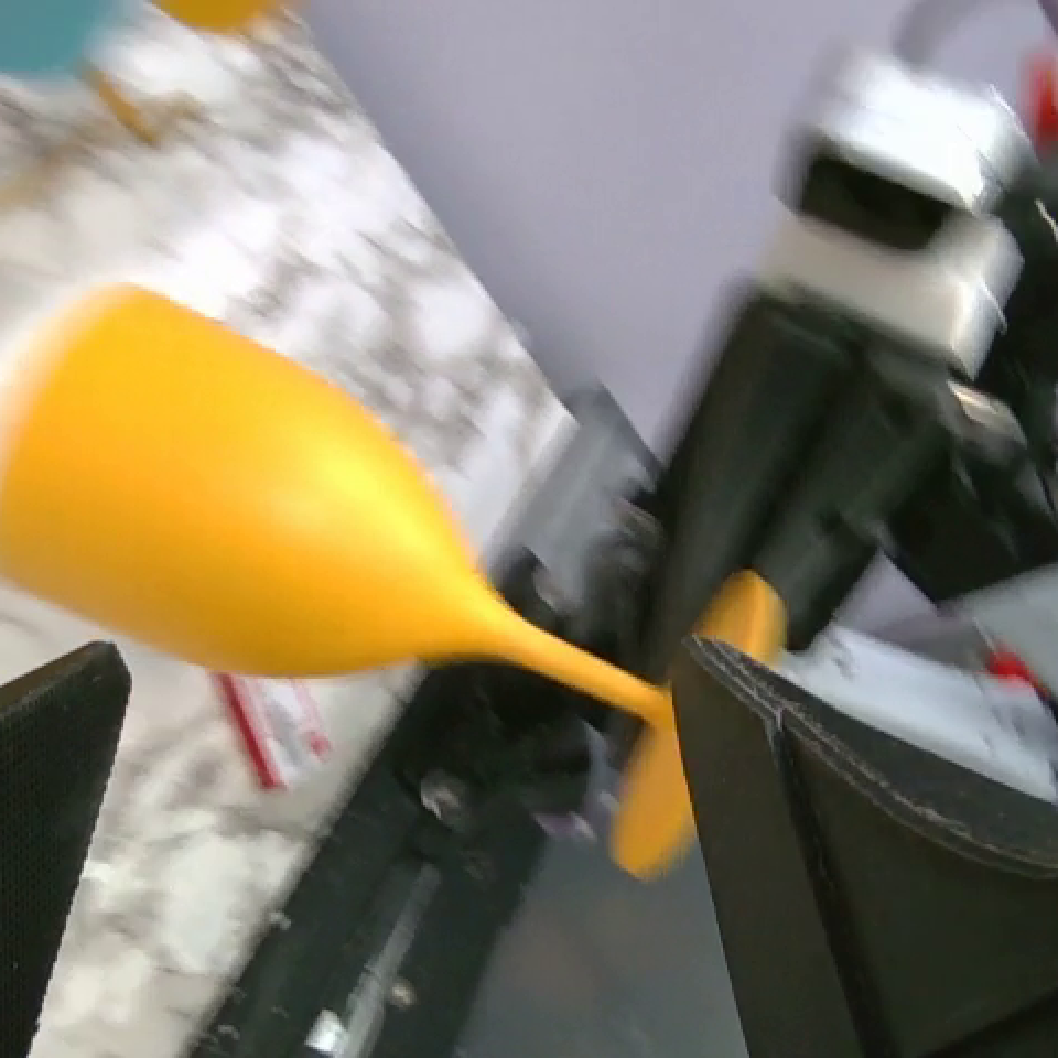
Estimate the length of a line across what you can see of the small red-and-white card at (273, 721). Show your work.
Actual size ≈ 3.8 cm
Edges: (241, 735), (314, 704)
Size in pixels = √((314 - 241)² + (735 - 704)²) = 79 px
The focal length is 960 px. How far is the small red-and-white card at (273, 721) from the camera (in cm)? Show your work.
Distance from the camera = focal length × actual size / size in pixels = 960 × 3.8 / 79 = 46.2 cm
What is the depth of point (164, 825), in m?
0.388
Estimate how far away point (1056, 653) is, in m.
0.395
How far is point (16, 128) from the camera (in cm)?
44.4
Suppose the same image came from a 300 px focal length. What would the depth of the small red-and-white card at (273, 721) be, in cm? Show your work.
Distance from the camera = focal length × actual size / size in pixels = 300 × 3.8 / 79 = 14.4 cm
